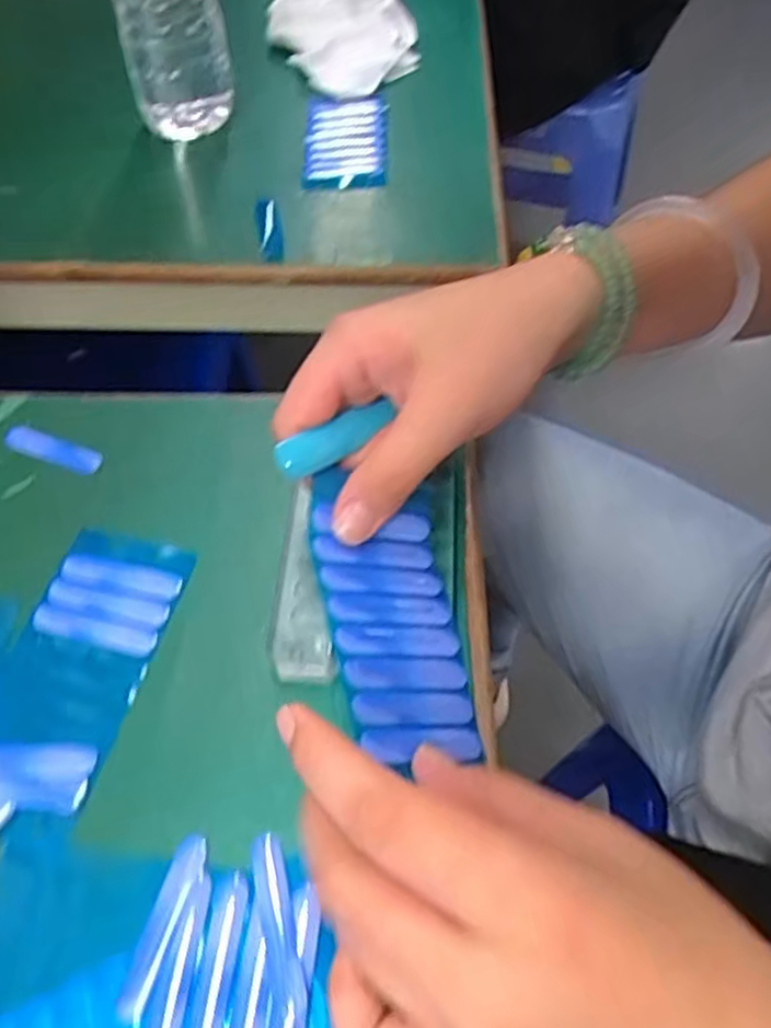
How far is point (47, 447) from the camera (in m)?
0.36
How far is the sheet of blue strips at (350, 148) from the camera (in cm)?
51.8
